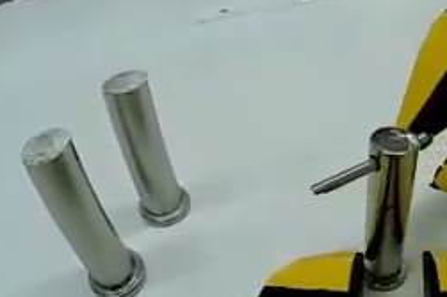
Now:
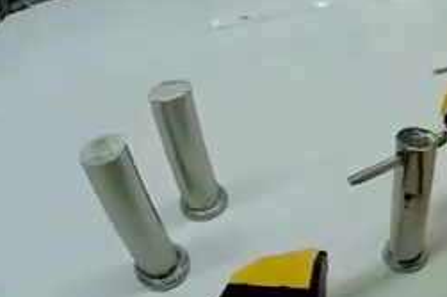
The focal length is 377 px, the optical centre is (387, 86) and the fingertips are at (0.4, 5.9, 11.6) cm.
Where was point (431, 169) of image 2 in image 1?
[411, 176]
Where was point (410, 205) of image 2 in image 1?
[387, 216]
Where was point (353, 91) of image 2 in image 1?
[329, 88]
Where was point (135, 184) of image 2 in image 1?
[81, 184]
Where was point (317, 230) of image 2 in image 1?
[285, 238]
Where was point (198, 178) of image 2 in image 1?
[157, 180]
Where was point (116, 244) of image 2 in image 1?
[66, 250]
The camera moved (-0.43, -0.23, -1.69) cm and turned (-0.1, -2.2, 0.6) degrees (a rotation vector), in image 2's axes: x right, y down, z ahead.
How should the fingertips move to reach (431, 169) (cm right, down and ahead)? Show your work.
Match in image 1: (411, 176)
Lens distortion: small
Corrected for the turn = (411, 176) rotated by (0.1, 2.2, -0.6) degrees = (427, 175)
Shift in y = 175 − 169 = 6 px, too small to triangulate
Depth by eye ≈ 12.2 cm
Right of the camera = (x − centre x) × depth ÷ focal length = (431 − 387) × 12.2 ÷ 377 = 1.4 cm
Down from the camera = (y − centre y) × depth ÷ focal length = (169 − 86) × 12.2 ÷ 377 = 2.7 cm
From the fingertips = (right, down, depth) − fingertips = (1.4, 2.7, 12.2) − (0.4, 5.9, 11.6) = (1.0, -3.2, 0.6) cm
Between the fingers? no
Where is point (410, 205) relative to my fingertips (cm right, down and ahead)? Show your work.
Match in image 1: (387, 216)
Lens distortion: too large to triangulate
Depth by eye ≈ 12.5 cm
Right of the camera ≈ 0.8 cm
Down from the camera ≈ 4.1 cm
From the fingertips = (right, down, depth) − fingertips = (0.8, 4.1, 12.5) − (0.4, 5.9, 11.6) = (0.4, -1.8, 0.9) cm
Between the fingers? maybe
